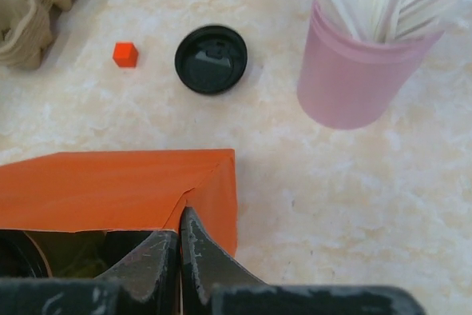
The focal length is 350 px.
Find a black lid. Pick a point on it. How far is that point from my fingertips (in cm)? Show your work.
Where the fingertips would meet: pixel (181, 214), depth ≈ 14.9 cm
Black lid: pixel (212, 48), depth ≈ 45.1 cm
Forward = object depth − fingertip depth = 45.1 − 14.9 = 30.2 cm
Right of the fingertips ≈ 3.2 cm
Down from the fingertips ≈ -17.4 cm
Distance = √(forward² + right² + down²) = √(30.2² + 3.2² + (-17.4)²) = 35.0 cm
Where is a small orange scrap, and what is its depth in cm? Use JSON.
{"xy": [125, 55], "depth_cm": 46.2}
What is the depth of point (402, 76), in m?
0.305
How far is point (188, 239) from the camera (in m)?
0.106
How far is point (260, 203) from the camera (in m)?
0.398
